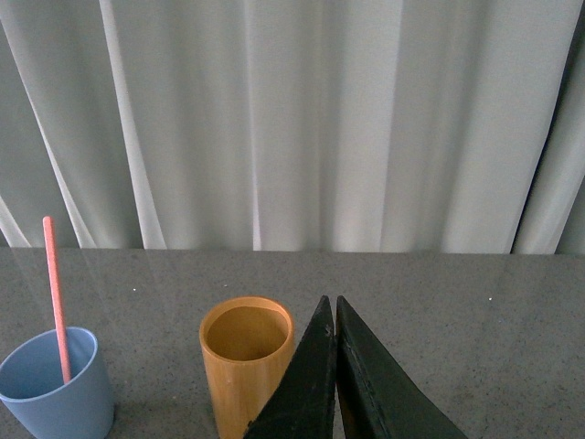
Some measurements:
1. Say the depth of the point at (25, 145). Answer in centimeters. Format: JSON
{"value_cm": 58.9}
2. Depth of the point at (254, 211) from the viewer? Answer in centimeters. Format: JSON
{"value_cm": 61.8}
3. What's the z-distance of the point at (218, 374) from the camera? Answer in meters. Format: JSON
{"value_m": 0.289}
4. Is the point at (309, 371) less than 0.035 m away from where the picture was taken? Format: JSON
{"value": false}
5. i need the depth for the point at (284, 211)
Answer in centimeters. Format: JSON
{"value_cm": 61.0}
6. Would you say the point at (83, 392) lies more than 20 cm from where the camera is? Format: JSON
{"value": true}
